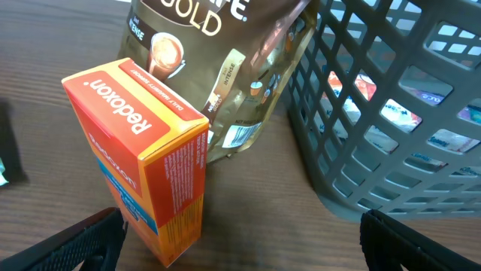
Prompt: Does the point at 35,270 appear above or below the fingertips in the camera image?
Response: The point at 35,270 appears below the fingertips in the camera image.

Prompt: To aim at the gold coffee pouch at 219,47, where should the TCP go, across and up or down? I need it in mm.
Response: Jog 20 millimeters to the left and 46 millimeters up.

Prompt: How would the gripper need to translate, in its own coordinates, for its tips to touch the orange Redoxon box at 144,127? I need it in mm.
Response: Should be 42 millimeters to the left, 29 millimeters up and 26 millimeters forward.

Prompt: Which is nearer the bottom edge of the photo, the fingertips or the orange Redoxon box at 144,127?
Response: The fingertips are closer to the bottom edge than the orange Redoxon box at 144,127.

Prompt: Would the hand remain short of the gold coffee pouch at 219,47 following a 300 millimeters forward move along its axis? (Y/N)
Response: N

